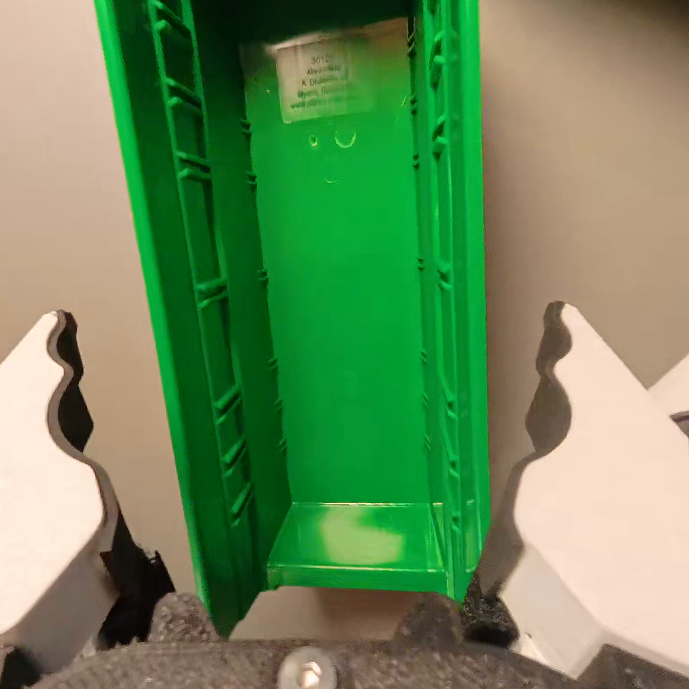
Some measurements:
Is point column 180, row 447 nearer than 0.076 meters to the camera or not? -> No.
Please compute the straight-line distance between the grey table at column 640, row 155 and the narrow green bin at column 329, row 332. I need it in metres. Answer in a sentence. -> The grey table at column 640, row 155 and the narrow green bin at column 329, row 332 sit about 0.171 meters from each other.
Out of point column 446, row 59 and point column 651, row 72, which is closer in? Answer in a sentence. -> Comparing point column 446, row 59 and point column 651, row 72, the smaller distance from the camera belongs to point column 446, row 59.
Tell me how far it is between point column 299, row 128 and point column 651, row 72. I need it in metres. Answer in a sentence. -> Measured point to point, point column 299, row 128 and point column 651, row 72 are 0.164 meters apart.
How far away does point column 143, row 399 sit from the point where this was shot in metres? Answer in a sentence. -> As far as I can tell, point column 143, row 399 is 0.304 meters from the camera.
